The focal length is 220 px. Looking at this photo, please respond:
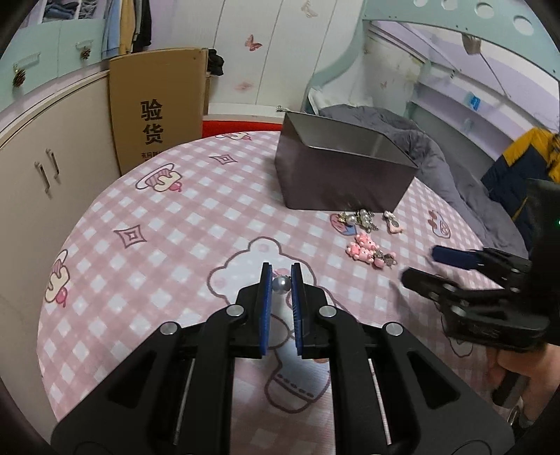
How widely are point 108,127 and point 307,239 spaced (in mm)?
1054

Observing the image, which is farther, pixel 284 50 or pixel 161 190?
pixel 284 50

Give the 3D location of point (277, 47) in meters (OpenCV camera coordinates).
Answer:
(-0.035, -1.221, 1.221)

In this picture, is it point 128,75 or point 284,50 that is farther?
point 284,50

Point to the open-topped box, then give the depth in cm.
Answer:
(344,171), 18.6 cm

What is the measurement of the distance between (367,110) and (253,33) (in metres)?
1.016

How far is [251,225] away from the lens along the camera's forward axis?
0.600 ft

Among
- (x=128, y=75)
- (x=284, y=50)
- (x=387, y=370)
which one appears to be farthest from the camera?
(x=284, y=50)

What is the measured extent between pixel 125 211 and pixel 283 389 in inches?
7.36

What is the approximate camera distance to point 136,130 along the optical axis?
772 millimetres

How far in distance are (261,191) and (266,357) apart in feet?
0.514

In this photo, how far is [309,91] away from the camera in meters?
1.491

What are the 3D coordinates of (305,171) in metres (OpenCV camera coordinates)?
(0.020, -0.038, 0.180)

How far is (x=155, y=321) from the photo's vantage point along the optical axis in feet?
0.347

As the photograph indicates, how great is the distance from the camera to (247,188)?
0.218m

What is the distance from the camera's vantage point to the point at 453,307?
10.7 centimetres

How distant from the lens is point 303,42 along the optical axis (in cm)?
122.1

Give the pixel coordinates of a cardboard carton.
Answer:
(157, 105)

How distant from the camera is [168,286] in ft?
0.413
